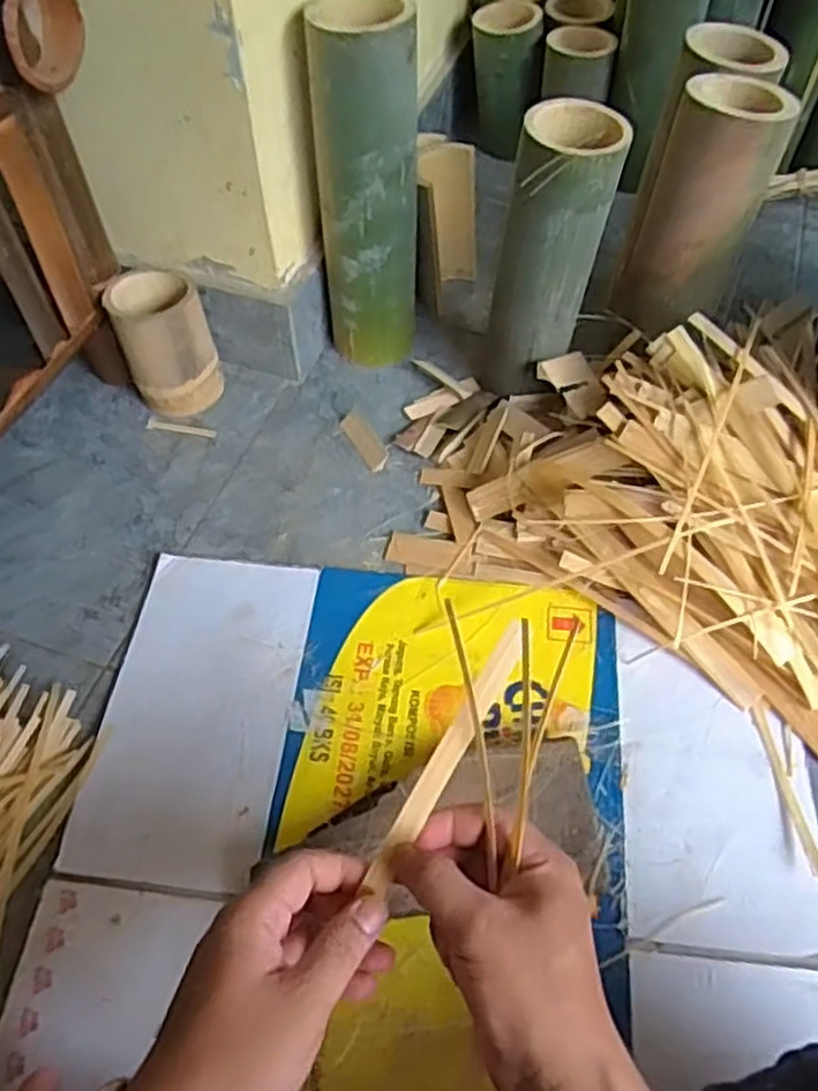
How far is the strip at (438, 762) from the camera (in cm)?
41.7
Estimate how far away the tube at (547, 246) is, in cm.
73.5
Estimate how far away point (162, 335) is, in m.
0.774
